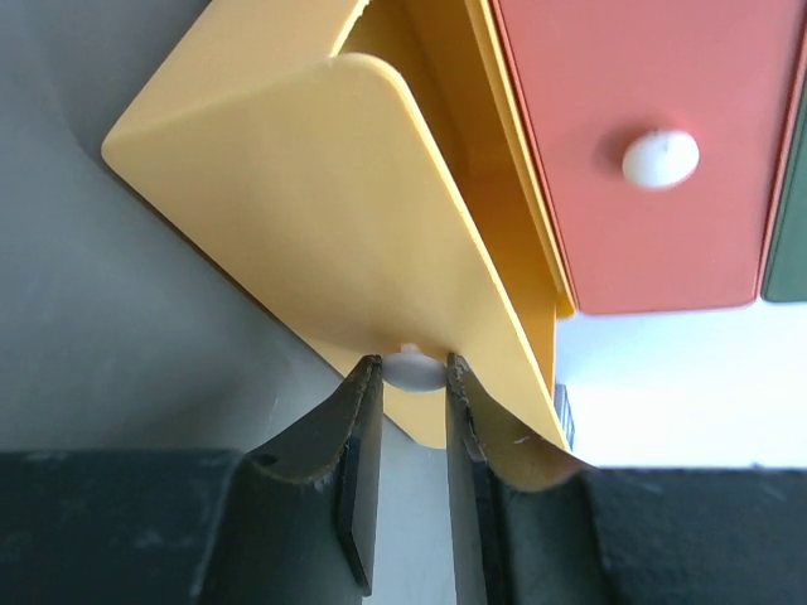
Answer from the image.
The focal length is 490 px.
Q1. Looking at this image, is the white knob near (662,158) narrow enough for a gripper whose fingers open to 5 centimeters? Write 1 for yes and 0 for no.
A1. 1

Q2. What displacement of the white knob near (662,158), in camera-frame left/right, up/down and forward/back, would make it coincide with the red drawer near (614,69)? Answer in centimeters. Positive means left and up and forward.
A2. 1.9, 2.1, -1.2

